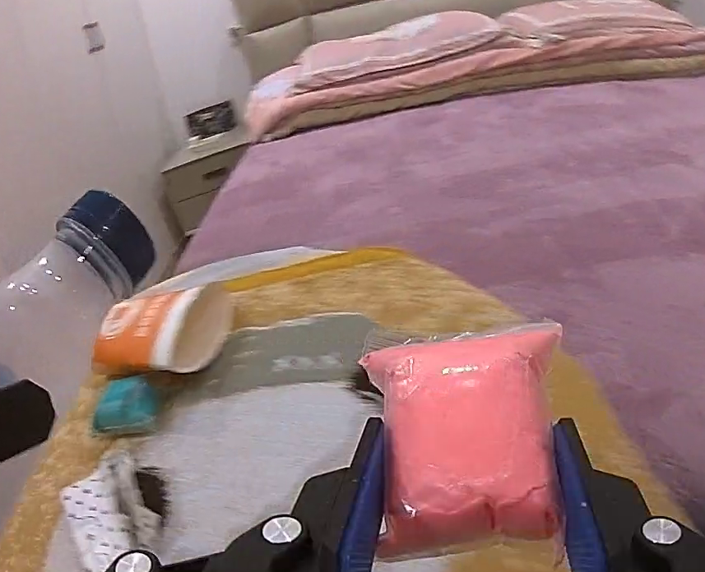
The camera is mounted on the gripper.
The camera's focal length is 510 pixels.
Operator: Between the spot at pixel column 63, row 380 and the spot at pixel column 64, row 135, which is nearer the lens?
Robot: the spot at pixel column 63, row 380
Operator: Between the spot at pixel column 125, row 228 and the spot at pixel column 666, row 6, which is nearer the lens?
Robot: the spot at pixel column 125, row 228
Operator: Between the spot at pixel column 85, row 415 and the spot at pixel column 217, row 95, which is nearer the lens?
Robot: the spot at pixel column 85, row 415
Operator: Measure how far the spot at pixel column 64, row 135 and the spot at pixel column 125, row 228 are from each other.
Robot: approximately 174.3 centimeters
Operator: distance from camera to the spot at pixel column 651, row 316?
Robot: approximately 51.0 centimeters
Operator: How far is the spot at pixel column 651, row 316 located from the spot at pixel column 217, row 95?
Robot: approximately 227.2 centimeters
